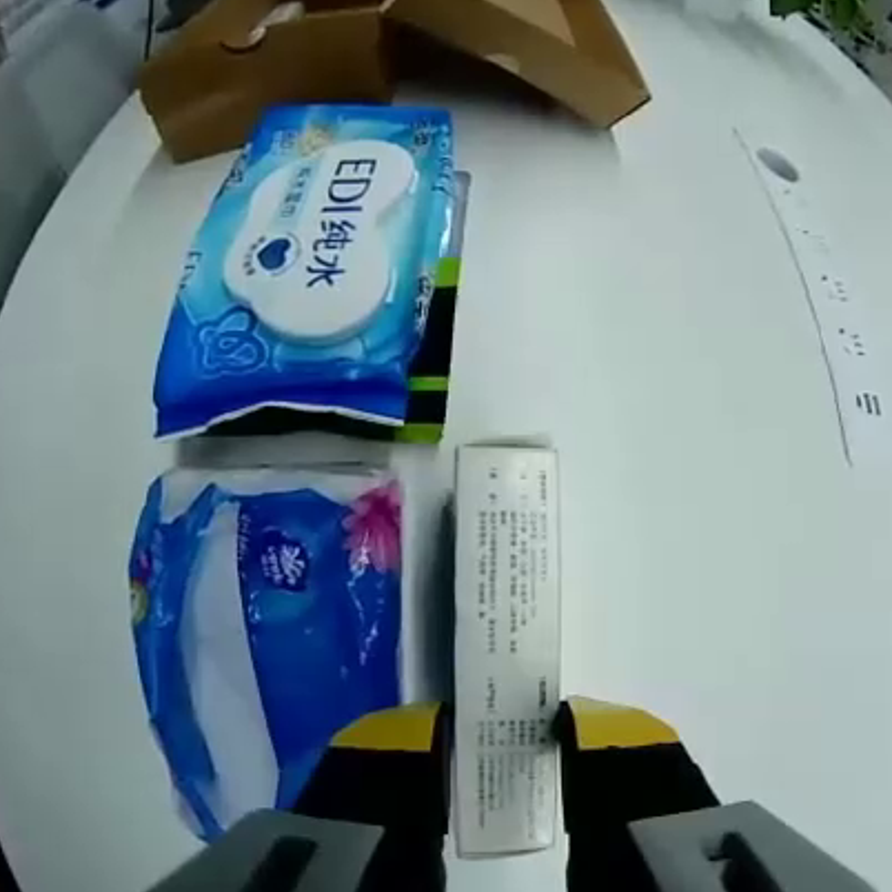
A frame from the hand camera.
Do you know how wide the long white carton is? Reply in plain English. About 2.7 centimetres across.
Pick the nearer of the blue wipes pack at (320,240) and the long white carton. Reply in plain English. The closer one is the long white carton.
